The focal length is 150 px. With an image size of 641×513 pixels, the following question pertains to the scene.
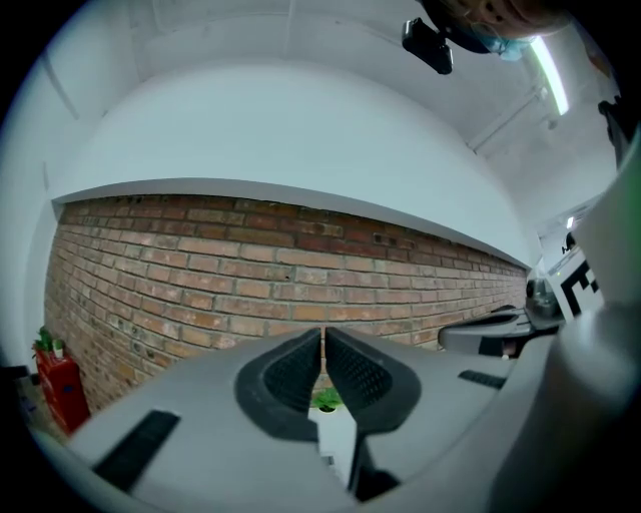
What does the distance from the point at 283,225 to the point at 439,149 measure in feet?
3.67

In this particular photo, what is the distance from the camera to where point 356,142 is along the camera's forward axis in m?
0.50

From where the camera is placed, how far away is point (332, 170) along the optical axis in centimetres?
43.2

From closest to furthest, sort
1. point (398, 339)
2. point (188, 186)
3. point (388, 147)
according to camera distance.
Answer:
point (188, 186) < point (398, 339) < point (388, 147)

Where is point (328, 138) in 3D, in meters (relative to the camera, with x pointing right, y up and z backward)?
(0.028, 0.430, -0.470)

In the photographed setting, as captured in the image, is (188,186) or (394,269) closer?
(188,186)

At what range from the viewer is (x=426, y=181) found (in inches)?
21.83

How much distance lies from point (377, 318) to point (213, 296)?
0.55 m

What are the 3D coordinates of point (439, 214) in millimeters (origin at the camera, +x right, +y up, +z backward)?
(489, 171, -518)

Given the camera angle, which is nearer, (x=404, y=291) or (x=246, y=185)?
(x=246, y=185)

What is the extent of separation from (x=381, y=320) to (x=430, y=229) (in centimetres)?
43.4

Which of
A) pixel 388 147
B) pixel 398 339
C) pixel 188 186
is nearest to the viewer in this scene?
pixel 188 186

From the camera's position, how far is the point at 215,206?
1.526 feet

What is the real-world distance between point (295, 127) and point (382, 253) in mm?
580

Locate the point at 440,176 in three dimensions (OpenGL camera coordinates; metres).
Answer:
(0.623, 0.415, -0.611)

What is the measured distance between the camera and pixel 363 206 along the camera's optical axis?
0.47 m

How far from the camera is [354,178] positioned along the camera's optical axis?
1.459 feet

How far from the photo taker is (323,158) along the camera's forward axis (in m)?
0.44

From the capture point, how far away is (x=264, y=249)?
47.2 cm

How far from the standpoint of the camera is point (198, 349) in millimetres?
347

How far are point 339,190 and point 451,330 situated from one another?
411 mm

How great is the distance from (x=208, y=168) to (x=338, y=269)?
51.6 centimetres
